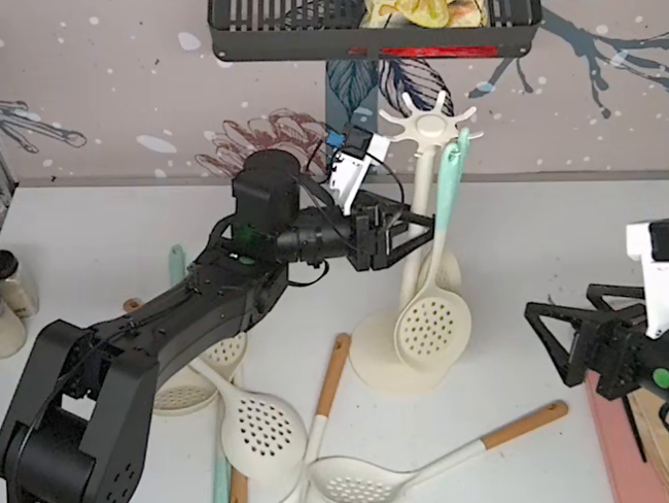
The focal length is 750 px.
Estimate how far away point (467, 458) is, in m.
0.92
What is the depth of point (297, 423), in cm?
95.2
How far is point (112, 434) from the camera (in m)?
0.52
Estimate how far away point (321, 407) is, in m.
0.96
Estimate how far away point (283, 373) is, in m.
1.00
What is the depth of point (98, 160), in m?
1.25
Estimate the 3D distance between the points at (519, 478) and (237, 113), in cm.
67.9
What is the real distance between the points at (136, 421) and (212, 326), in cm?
14.2
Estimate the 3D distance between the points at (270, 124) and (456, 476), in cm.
61.6
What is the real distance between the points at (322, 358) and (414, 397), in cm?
13.4
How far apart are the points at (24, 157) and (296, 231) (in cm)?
66.6
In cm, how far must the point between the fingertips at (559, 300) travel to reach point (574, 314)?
8.4
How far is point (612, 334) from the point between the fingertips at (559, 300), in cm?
10.3
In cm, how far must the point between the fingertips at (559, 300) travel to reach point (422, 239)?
16.9
